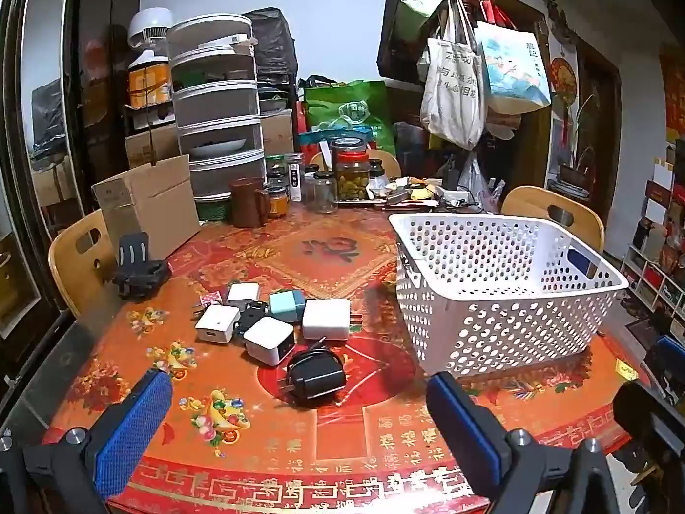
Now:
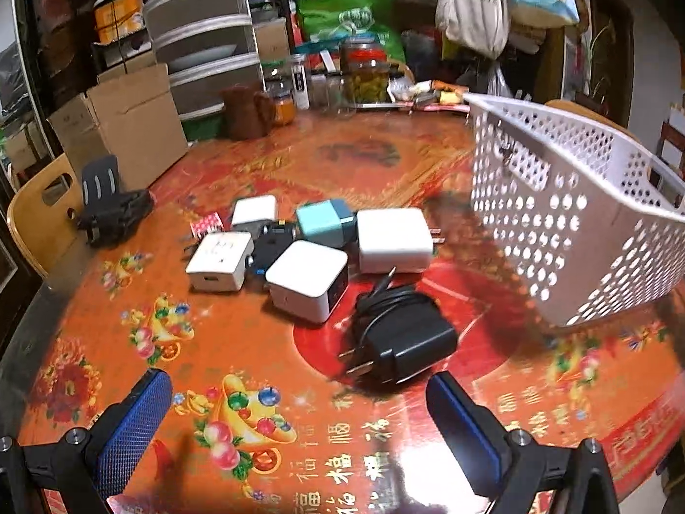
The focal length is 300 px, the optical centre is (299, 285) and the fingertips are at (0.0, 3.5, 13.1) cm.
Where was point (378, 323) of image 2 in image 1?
[299, 365]
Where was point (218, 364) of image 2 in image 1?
[210, 384]
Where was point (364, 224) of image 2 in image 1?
[308, 309]
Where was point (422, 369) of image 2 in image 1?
[322, 392]
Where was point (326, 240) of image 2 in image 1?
[285, 317]
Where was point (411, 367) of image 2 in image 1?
[315, 391]
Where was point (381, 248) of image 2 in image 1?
[317, 324]
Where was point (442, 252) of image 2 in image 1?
[364, 329]
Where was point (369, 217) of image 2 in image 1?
[313, 304]
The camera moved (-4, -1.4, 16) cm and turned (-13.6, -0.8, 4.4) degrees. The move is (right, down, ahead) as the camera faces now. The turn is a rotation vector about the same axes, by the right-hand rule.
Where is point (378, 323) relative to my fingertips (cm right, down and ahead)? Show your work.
In image 1: (299, 365)
Lens distortion: small
With the camera's turn undone = (299, 365) rotated by (13.6, 0.8, -4.4) degrees = (306, 292)
Disparity in x = 306 - 378 = -72 px
Pixels from centre = 306 - 299 = 7 px
Depth = (focal length × move right - pixels from centre × move ahead) / disparity = (300 × (-4) - 7 × 16) / (-72) = (-1200 - 112) / (-72) = -1312 / (-72) = 18.2 cm
Right of the camera = (x - centre x) × depth / focal length = (378 - 299) × 18.2 / 300 = 4.8 cm
Down from the camera = (y - centre y) × depth / focal length = (323 - 285) × 18.2 / 300 = 2.3 cm
Offset = (right, down, depth) - fingertips = (4.8, 2.3, 18.2) - (0.0, 3.5, 13.1) = (4.8, -1.2, 5.1) cm
If I closed now, would that point be between the fingertips? no
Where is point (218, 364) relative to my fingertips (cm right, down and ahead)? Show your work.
In image 1: (210, 384)
Lens distortion: too large to triangulate
Depth by eye ≈ 22.8 cm
Right of the camera ≈ -6.5 cm
Down from the camera ≈ 6.4 cm
Offset = (right, down, depth) - fingertips = (-6.5, 6.4, 22.8) - (0.0, 3.5, 13.1) = (-6.5, 2.9, 9.7) cm
If I closed now, would that point be between the fingertips? no
